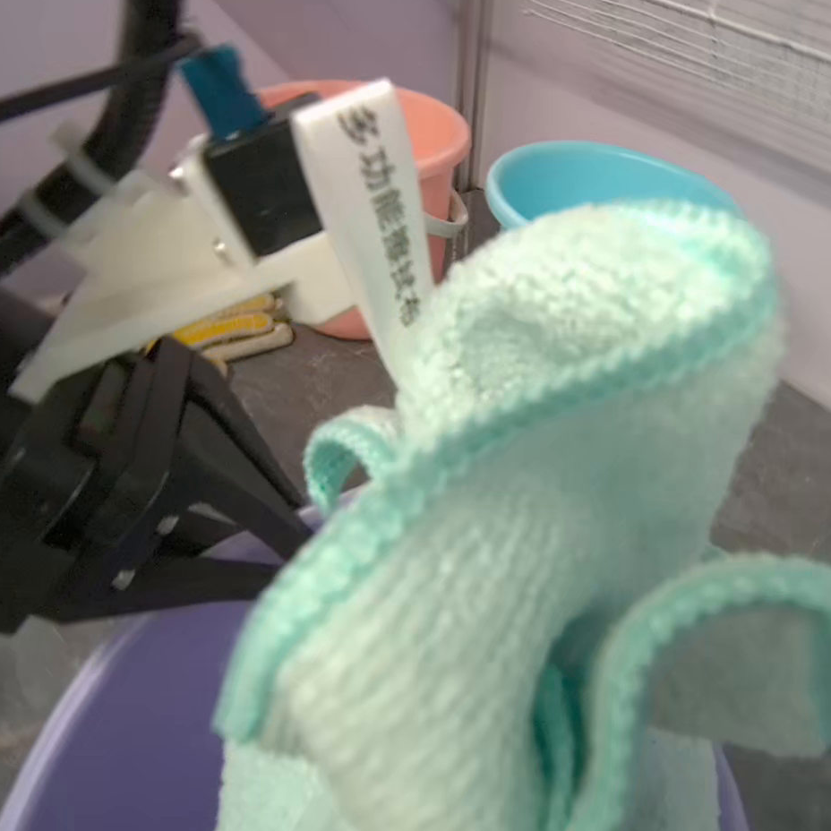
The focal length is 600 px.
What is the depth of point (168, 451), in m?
0.164
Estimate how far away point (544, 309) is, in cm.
6.3
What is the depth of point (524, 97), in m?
0.798
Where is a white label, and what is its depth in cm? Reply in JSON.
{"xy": [352, 132], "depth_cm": 12.4}
